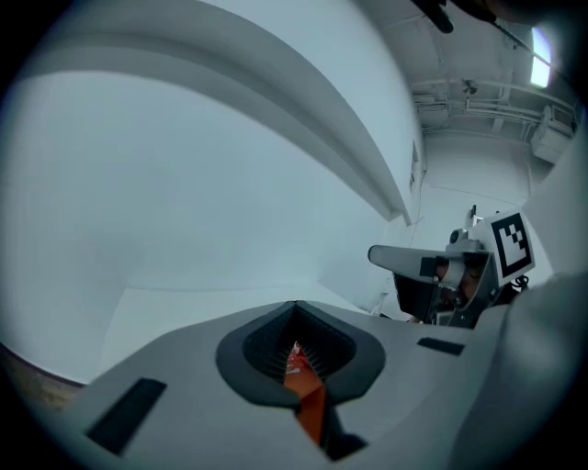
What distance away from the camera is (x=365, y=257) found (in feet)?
3.673

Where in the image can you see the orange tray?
(311, 408)

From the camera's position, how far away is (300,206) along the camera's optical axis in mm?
556

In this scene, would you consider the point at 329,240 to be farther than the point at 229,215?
Yes

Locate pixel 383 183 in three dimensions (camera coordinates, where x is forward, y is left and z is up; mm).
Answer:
(883, -654, 377)

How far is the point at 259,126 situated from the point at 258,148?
0.077m

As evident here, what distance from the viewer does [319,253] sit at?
0.701m

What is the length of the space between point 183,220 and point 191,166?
0.482ft

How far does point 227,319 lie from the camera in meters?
0.071

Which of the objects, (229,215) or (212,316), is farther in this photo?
(229,215)

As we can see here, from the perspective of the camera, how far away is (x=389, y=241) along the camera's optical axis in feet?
4.343

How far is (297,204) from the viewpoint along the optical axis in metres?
0.542

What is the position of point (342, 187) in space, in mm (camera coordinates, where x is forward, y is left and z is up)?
(699, -255, 250)

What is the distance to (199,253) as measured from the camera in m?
0.361

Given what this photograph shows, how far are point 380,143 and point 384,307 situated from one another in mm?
1937

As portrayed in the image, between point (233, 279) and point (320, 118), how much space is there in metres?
0.726

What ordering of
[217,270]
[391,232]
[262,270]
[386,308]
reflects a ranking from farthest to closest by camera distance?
[386,308] → [391,232] → [262,270] → [217,270]

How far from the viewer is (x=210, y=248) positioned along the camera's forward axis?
37.9 centimetres
